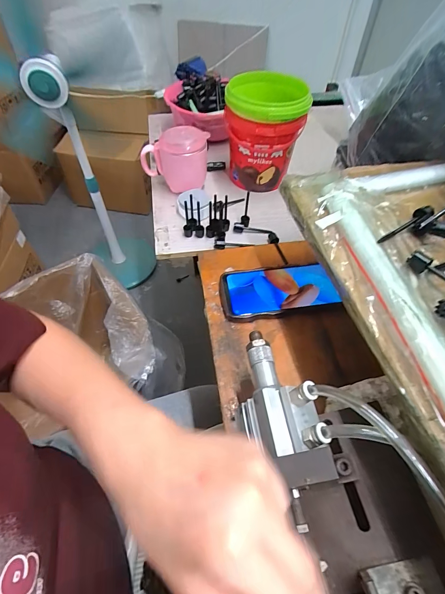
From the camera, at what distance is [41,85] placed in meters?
0.77

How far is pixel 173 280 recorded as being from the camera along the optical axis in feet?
4.50

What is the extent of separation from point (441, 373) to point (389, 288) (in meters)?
0.07

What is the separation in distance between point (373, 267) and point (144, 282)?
3.878ft

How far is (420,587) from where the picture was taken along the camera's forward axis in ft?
0.68

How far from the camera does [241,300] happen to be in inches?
15.91

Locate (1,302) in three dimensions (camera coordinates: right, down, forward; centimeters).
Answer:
(-17.9, 0.5, 25.1)

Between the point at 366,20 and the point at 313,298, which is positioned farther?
the point at 366,20

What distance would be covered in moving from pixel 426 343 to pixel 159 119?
30.04 inches

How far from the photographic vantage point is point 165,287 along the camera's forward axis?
1.35m

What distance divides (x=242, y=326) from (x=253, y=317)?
0.058 feet

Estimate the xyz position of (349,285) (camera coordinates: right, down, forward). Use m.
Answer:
(0.112, -0.010, 0.270)

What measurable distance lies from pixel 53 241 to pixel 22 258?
0.56m

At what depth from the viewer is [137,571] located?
0.40 metres

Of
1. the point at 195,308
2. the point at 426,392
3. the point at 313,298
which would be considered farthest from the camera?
the point at 195,308

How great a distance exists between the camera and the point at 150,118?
758 mm

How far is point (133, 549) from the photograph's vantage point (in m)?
0.40

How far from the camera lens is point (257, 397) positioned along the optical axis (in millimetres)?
254

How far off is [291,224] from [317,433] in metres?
0.39

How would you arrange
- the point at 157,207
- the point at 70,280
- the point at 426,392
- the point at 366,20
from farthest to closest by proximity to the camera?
the point at 366,20
the point at 70,280
the point at 157,207
the point at 426,392

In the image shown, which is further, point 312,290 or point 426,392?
point 312,290

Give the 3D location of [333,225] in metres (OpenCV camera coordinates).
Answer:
(0.111, -0.071, 0.307)

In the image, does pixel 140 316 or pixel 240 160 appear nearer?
pixel 240 160
